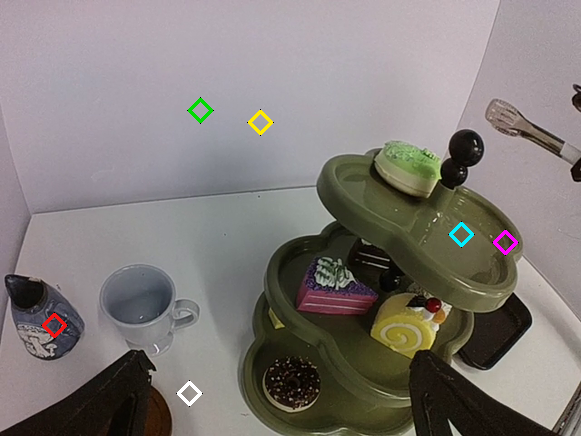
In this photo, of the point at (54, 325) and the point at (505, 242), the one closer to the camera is the point at (505, 242).
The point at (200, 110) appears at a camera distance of 20.9 inches.
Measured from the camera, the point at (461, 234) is 9.2 inches away.
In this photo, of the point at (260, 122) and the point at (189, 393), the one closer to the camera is the point at (189, 393).
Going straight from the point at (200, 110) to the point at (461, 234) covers 18.5 inches.
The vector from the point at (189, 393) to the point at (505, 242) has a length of 14.8 inches.
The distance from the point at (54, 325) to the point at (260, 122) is 19.6 inches.
